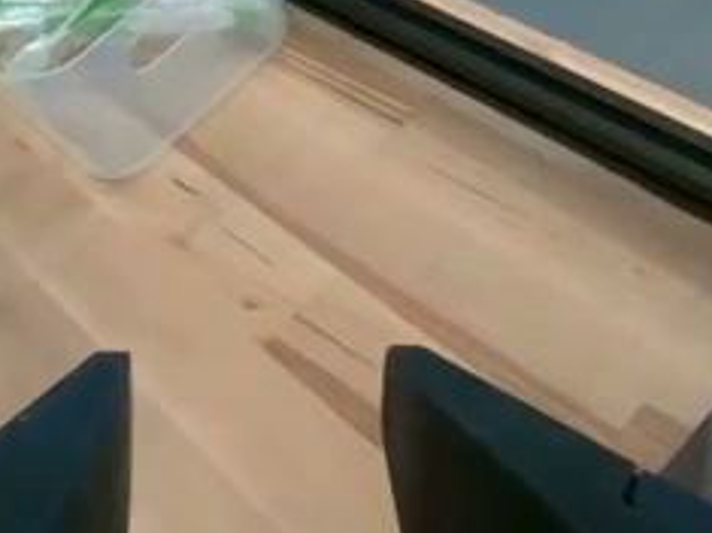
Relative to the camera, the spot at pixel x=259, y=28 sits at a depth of 0.452 metres.
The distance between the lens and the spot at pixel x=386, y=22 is 0.439 metres.
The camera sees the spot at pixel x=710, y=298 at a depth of 0.359 metres.
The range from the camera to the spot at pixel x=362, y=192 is 0.410 metres.
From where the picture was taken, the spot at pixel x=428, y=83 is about 0.437 metres away.
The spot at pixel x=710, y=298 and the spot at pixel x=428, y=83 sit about 0.148 metres from each other.
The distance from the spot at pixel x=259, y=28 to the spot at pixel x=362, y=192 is 0.102 metres.
